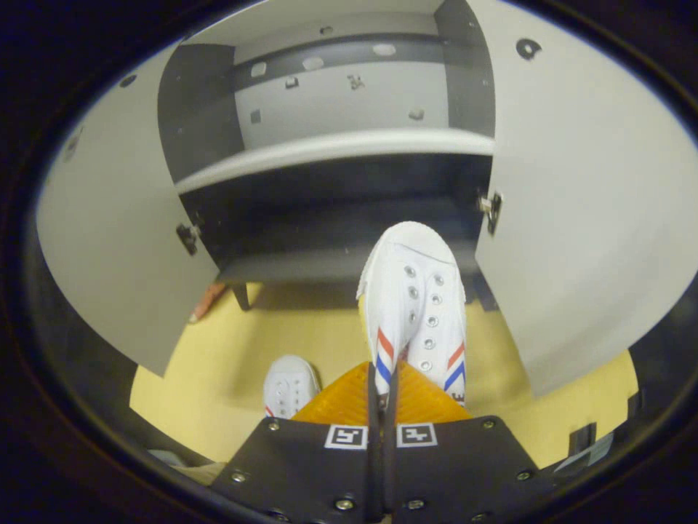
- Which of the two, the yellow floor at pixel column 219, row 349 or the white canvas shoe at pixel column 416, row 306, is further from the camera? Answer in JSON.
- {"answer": "yellow floor"}
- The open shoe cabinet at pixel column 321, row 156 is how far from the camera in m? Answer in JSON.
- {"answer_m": 0.253}
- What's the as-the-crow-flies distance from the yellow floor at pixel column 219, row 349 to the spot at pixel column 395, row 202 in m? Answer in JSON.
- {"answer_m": 0.532}
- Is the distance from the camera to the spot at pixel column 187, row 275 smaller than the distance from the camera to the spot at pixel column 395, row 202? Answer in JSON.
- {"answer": true}
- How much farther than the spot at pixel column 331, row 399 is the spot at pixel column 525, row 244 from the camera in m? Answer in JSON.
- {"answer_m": 0.095}
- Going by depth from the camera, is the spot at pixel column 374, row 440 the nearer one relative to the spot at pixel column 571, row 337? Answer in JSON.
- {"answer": true}
